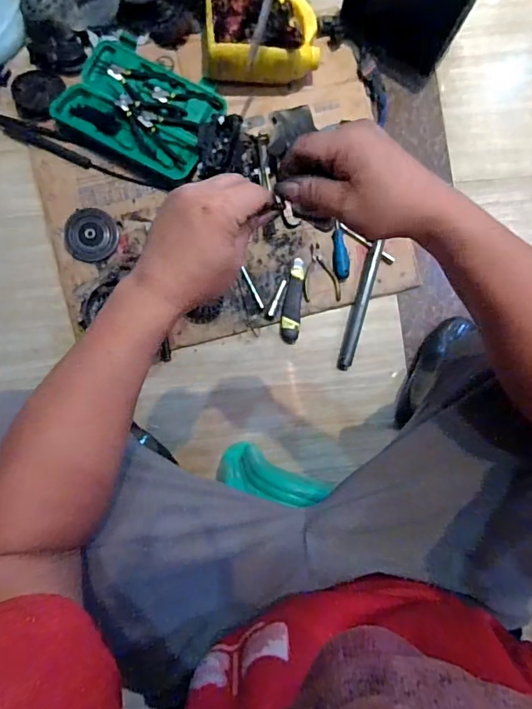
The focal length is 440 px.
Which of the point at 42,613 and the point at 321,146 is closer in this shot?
the point at 42,613

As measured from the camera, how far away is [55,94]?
88.4 centimetres

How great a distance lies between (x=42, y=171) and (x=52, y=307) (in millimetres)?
275

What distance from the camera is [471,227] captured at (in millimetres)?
319

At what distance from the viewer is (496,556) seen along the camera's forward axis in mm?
439

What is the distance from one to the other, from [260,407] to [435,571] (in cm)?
47.0

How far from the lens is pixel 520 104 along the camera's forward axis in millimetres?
925

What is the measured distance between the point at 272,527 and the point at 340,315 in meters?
0.502

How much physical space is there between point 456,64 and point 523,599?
103.4cm

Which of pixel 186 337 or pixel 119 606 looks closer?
pixel 119 606

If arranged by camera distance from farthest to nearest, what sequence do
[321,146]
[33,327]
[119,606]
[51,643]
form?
[33,327] > [119,606] > [321,146] > [51,643]

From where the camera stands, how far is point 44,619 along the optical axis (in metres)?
0.267

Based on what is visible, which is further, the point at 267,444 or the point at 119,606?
the point at 267,444

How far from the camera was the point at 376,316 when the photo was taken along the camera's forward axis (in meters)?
0.900

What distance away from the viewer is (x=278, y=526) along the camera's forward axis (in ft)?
1.589

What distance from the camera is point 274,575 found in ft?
1.526

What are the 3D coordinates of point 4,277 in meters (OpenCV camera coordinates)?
(-0.513, -0.152, 0.868)

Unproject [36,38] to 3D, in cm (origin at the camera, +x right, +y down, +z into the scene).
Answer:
(-47.1, -65.0, 90.8)

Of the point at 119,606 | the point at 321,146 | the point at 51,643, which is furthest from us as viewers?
the point at 119,606

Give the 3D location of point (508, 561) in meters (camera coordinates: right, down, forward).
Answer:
(0.240, 0.205, 0.436)

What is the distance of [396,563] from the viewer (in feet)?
1.502

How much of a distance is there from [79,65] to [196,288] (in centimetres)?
83.5

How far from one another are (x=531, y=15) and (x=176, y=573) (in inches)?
47.72
